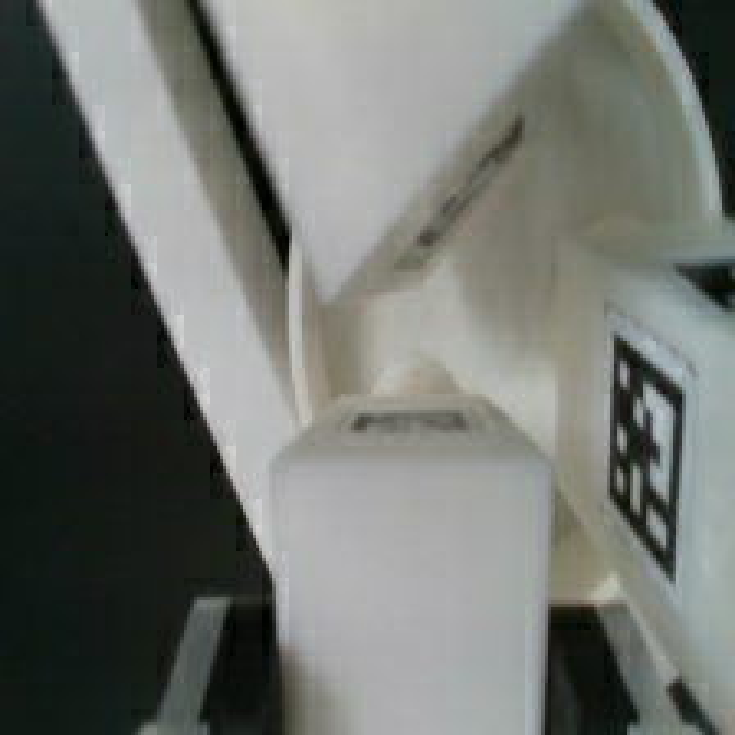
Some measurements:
Which one is closer up, the spot at pixel x=198, y=572 or the spot at pixel x=661, y=595?
(1) the spot at pixel x=661, y=595
(2) the spot at pixel x=198, y=572
1

Estimate the distance between the camera and the spot at pixel x=657, y=306.
(1) 18.1 cm
(2) 8.4 cm
2

What's the depth of the spot at pixel x=477, y=513 in this frame?
(1) 6.5 cm
(2) 13.6 cm
(3) 9.4 cm
(4) 19.6 cm
1

Find which of the spot at pixel x=172, y=477 and the spot at pixel x=392, y=493 lies farther from the camera.
(1) the spot at pixel x=172, y=477
(2) the spot at pixel x=392, y=493
1

From the camera, how far is the spot at pixel x=319, y=510?
(1) 3.3 cm
(2) 6.6 cm
(3) 0.8 cm
(4) 1.6 cm
2

